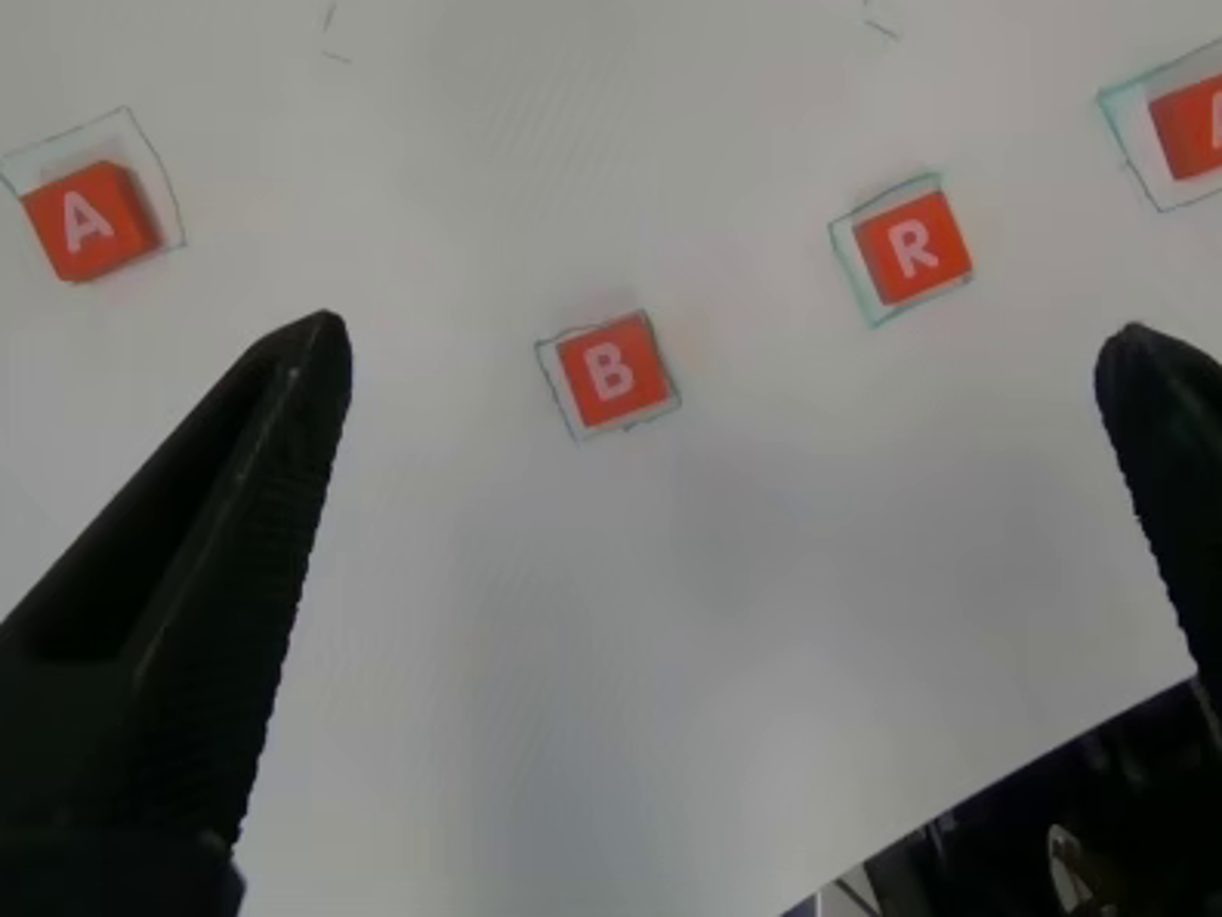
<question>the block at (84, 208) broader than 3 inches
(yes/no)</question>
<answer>No</answer>
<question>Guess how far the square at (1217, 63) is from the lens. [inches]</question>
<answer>13.8 inches</answer>
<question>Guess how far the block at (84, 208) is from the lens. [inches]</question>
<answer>12.4 inches</answer>
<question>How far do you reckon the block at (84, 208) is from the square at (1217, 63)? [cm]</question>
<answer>38.8 centimeters</answer>
